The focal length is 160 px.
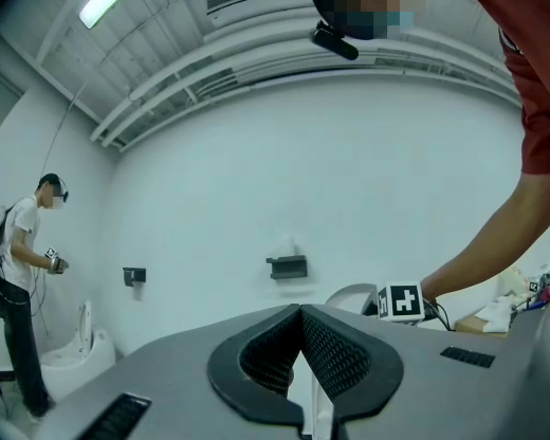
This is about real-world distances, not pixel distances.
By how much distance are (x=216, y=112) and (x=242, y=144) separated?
23.47 inches

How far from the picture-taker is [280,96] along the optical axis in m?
1.135

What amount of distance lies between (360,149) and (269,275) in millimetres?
862

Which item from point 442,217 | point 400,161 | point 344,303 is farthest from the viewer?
point 400,161

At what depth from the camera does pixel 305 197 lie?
0.810 meters

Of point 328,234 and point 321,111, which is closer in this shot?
point 328,234

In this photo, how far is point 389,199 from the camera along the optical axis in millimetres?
687

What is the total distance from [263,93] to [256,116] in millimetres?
334

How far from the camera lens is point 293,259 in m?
0.641

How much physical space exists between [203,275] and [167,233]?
0.421 meters

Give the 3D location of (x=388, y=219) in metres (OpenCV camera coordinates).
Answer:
(0.549, -0.006, 0.660)

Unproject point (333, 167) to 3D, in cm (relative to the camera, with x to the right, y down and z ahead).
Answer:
(31.7, -29.2, 82.0)

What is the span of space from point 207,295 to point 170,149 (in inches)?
50.44

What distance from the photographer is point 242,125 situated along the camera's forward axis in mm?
1116

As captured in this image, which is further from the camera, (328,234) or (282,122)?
(282,122)

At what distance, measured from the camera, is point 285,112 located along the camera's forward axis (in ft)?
3.459

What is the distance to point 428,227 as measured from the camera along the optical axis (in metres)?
0.587

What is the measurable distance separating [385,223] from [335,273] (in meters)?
0.344

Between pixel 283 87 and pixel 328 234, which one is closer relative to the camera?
pixel 328 234

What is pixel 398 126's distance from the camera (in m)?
0.798

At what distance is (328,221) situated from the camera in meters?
0.740

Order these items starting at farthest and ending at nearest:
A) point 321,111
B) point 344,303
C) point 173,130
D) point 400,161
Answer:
1. point 173,130
2. point 321,111
3. point 400,161
4. point 344,303

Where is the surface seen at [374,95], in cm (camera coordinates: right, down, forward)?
(74.5, -99.5, 92.5)
